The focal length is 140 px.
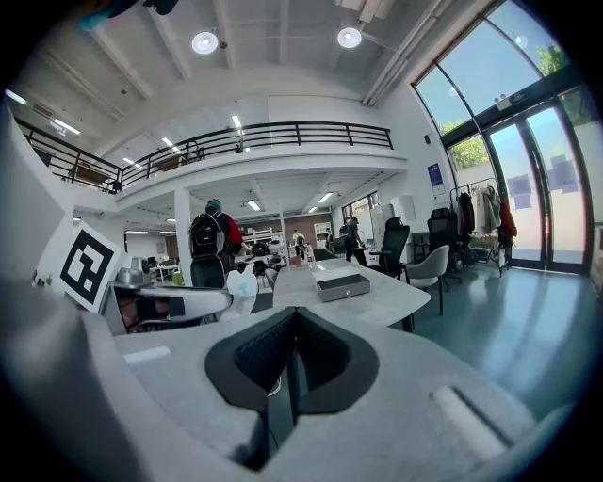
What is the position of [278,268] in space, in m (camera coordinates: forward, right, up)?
(2.612, -0.407, -0.580)

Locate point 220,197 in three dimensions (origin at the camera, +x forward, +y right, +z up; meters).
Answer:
(3.837, -2.388, 1.214)

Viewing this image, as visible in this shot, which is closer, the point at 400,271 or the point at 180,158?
the point at 400,271

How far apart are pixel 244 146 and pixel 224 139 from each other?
0.532m

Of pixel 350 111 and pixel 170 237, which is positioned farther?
pixel 170 237

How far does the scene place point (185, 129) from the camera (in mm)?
2269

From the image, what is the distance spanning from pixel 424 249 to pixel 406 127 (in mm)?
3052

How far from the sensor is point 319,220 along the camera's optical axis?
5534 mm

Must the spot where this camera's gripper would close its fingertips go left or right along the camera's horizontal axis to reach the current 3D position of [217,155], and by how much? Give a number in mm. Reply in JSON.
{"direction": "left", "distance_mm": 1851}

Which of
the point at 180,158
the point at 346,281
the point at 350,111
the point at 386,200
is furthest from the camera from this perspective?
the point at 386,200

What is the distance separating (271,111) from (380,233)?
4.395m

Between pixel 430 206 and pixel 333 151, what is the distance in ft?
8.231

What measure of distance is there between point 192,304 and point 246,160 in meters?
2.900

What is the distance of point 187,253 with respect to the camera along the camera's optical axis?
237.3cm

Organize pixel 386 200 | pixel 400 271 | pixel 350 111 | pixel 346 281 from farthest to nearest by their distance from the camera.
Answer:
pixel 386 200 > pixel 350 111 > pixel 400 271 > pixel 346 281

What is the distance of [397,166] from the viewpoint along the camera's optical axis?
290.8 cm

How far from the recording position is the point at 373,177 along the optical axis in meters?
4.109

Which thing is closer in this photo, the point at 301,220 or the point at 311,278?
the point at 311,278

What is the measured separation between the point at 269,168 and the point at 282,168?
23.5cm

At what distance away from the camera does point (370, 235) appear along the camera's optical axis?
4.940 meters

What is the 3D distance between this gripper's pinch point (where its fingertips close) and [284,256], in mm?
2910

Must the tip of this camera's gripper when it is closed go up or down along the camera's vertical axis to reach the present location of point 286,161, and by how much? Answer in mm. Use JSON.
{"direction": "up", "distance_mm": 1540}

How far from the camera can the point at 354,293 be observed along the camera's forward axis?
1.977ft

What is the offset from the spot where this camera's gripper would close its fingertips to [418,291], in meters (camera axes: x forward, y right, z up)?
(0.391, 0.529, -0.183)

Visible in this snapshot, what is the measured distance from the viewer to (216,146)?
255.4cm

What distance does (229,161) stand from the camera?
91.82 inches

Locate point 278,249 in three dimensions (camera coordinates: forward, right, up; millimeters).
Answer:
(2642, -408, -209)
